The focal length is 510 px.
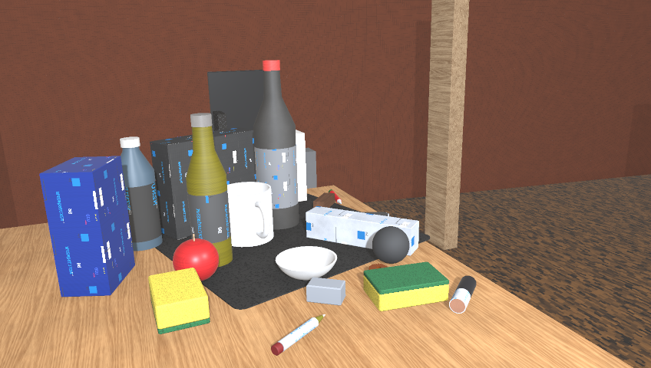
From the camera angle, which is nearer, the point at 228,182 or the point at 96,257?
the point at 96,257

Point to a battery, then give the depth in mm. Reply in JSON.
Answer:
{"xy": [462, 294], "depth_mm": 636}

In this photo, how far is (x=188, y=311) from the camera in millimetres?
608

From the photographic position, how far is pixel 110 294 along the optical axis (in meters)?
0.699

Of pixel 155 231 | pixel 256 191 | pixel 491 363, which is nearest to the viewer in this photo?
pixel 491 363

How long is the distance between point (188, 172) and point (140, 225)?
159 mm

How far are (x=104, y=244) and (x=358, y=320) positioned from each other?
35.4 centimetres

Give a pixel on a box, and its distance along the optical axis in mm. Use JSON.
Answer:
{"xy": [355, 227], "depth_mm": 835}

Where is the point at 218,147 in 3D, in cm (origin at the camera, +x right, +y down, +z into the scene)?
(-19.5, -6.6, 92.2)

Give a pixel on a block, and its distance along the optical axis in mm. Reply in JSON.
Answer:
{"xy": [325, 291], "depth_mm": 656}

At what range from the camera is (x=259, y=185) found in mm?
909

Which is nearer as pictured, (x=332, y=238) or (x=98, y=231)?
(x=98, y=231)

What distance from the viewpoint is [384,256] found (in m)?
0.752

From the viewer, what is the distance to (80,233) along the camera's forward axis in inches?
26.52

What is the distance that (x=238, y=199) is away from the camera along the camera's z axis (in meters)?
0.831

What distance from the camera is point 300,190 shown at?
1.088 metres

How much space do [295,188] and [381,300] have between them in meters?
0.353

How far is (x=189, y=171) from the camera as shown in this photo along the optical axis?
2.457ft

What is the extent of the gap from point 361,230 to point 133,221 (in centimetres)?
37.6

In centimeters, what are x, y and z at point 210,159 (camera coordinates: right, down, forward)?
(-16.9, -3.7, 74.5)

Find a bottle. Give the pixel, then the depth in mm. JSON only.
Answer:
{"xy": [276, 149], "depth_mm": 891}
